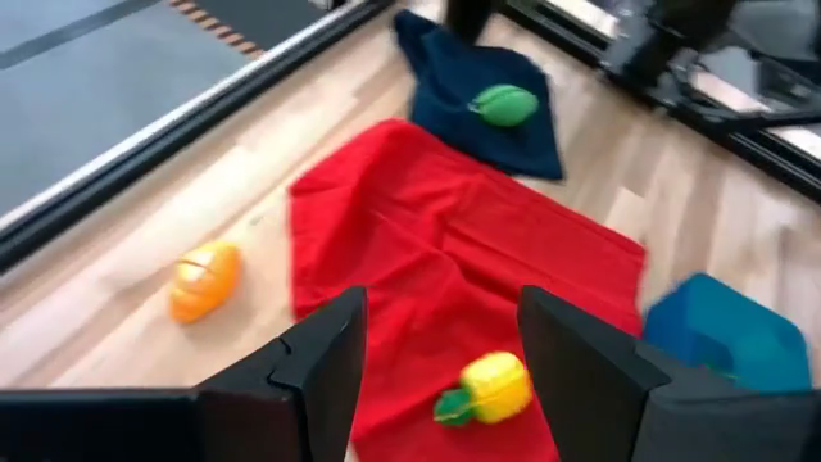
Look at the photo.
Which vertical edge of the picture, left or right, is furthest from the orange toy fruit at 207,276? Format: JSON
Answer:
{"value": "right"}
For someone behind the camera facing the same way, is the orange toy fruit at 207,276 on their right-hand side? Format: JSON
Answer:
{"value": "no"}
